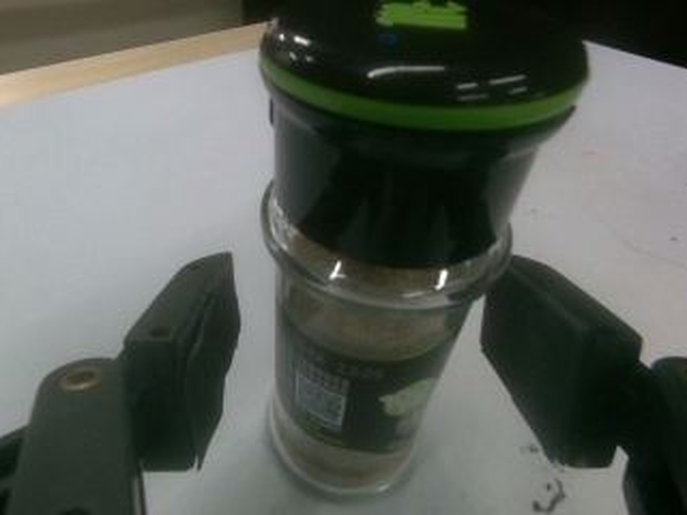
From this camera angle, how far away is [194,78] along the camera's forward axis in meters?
0.301

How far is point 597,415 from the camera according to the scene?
0.072m

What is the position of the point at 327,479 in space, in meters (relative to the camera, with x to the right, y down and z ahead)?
(-0.004, 0.055, 0.115)

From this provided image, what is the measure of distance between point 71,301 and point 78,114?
0.144 meters

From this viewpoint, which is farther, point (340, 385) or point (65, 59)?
point (65, 59)

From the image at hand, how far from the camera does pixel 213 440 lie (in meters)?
0.126

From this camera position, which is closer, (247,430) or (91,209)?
(247,430)

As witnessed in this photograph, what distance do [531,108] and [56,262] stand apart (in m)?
0.173

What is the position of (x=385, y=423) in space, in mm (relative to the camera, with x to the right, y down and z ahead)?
(8, 34, 95)

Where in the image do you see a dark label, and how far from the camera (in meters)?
[344,391], 0.086 meters

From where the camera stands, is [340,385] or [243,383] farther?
[243,383]

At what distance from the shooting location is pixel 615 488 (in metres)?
0.131

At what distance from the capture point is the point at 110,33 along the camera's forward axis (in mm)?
1263

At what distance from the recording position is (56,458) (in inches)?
1.95

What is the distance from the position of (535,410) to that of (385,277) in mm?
45

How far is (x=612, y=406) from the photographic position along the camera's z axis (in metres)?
0.071

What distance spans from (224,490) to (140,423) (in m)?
0.062

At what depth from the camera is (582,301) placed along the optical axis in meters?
0.078
